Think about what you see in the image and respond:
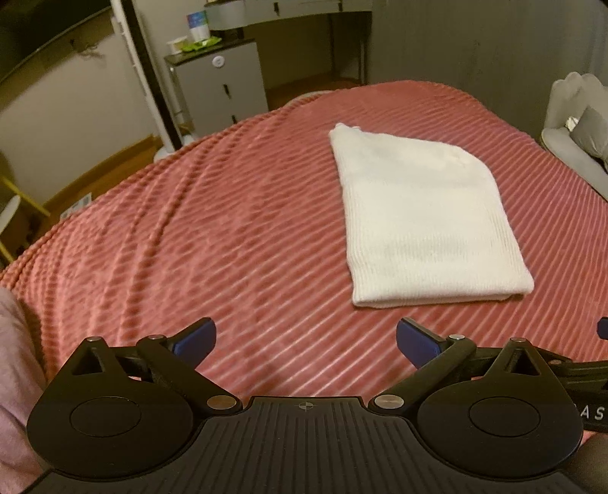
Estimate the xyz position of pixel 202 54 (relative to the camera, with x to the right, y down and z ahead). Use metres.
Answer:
(-0.422, -0.847, 0.974)

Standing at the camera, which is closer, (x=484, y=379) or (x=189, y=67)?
(x=484, y=379)

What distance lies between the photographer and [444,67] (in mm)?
1001

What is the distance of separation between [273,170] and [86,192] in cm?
167.4

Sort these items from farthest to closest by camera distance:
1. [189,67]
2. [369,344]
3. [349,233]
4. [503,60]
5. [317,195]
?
[189,67] → [503,60] → [317,195] → [349,233] → [369,344]

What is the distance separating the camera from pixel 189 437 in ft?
0.154

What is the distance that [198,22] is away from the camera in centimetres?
103.0

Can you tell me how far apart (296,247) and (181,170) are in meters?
0.260

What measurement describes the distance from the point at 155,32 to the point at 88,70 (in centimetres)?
43.0

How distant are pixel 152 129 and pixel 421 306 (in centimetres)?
176.4

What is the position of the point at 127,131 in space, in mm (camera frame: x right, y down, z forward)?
(-1034, -708, 1378)

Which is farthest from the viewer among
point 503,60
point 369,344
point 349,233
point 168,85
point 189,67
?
point 168,85

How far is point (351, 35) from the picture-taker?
1362 mm

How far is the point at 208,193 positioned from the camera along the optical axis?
0.383 m

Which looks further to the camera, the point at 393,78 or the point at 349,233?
the point at 393,78

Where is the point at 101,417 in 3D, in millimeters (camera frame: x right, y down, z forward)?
(-46, 39, 45)

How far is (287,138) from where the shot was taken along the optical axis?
0.453 m

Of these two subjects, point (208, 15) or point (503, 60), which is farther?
point (208, 15)

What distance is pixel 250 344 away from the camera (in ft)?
0.830

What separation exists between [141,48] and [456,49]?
56.20 inches

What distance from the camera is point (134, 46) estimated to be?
0.882 meters

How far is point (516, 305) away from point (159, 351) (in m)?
0.329

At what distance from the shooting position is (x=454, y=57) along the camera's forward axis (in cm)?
92.0
